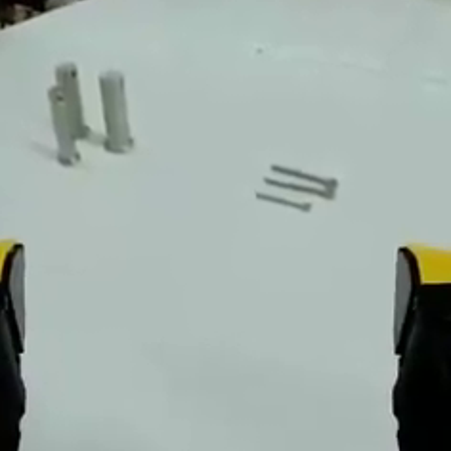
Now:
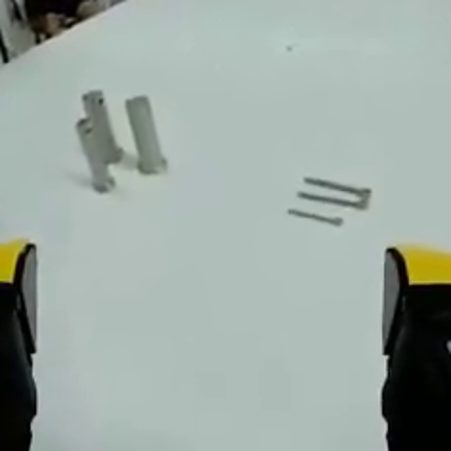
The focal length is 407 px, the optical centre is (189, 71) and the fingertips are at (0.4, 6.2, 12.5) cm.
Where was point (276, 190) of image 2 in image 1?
[243, 176]
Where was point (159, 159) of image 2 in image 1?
[127, 139]
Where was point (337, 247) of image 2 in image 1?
[305, 233]
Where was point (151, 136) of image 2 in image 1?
[121, 116]
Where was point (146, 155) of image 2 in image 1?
[114, 134]
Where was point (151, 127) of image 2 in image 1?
[123, 106]
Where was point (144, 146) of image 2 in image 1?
[113, 124]
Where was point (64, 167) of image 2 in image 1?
[29, 138]
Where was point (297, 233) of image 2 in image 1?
[265, 217]
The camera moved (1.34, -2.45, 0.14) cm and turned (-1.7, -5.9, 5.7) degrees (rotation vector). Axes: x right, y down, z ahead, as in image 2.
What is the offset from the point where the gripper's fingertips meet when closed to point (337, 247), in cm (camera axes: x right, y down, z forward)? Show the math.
In image 1: (305, 233)
Lens distortion: too large to triangulate
Depth ≈ 22.4 cm
Right of the camera ≈ 9.1 cm
Down from the camera ≈ 10.9 cm
Offset = (right, down, depth) - fingertips = (9.1, 10.9, 22.4) - (0.4, 6.2, 12.5) = (8.7, 4.7, 9.9) cm
Between the fingers? no
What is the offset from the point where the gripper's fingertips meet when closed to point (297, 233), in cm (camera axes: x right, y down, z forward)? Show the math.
In image 1: (265, 217)
Lens distortion: too large to triangulate
Depth ≈ 24.3 cm
Right of the camera ≈ 7.0 cm
Down from the camera ≈ 10.5 cm
Offset = (right, down, depth) - fingertips = (7.0, 10.5, 24.3) - (0.4, 6.2, 12.5) = (6.6, 4.3, 11.8) cm
Between the fingers? no
